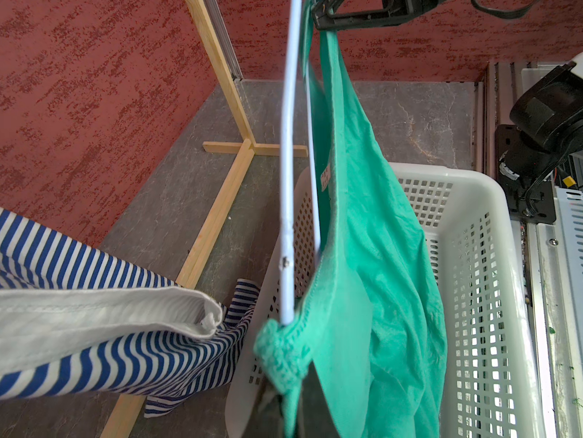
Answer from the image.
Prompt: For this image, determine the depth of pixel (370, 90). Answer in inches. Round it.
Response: 25 in

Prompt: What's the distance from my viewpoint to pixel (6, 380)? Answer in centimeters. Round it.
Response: 9 cm

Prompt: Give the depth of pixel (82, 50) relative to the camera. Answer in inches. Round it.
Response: 18 in

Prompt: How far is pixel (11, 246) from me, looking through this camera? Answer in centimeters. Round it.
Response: 23 cm

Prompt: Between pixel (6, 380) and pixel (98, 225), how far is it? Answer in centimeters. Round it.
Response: 57 cm

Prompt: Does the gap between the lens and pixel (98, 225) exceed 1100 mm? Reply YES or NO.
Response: NO

